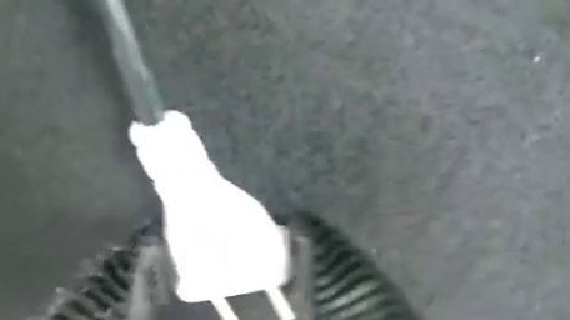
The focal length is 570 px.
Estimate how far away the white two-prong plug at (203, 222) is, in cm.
11.7
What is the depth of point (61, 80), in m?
0.106
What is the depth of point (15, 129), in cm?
11.1
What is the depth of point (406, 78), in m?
0.108
